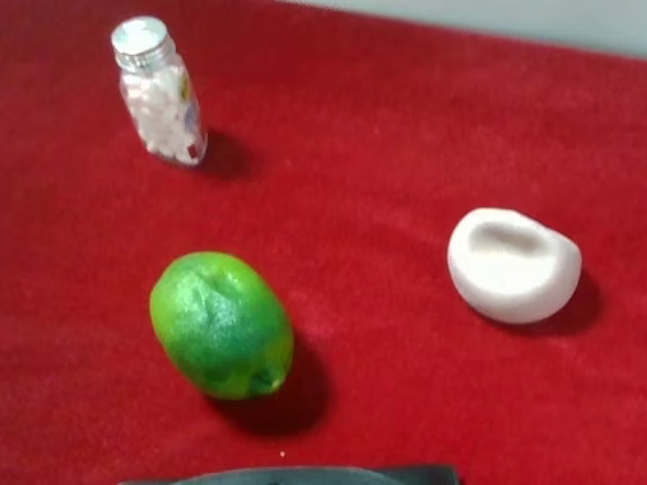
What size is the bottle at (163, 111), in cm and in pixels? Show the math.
Real size ≈ 8.8 cm
Endpoints: (133, 18), (181, 163)
Apparent size = √((181 − 133)² + (163 − 18)²) = 153 px
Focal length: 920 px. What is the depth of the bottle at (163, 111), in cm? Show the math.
Distance = focal length × real size ÷ apparent size = 920 × 8.8 ÷ 153 = 52.9 cm
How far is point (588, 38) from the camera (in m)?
0.641
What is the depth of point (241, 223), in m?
0.547
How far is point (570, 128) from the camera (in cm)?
58.2
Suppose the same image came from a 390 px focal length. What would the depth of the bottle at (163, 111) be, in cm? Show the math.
Distance = focal length × real size ÷ apparent size = 390 × 8.8 ÷ 153 = 22.4 cm
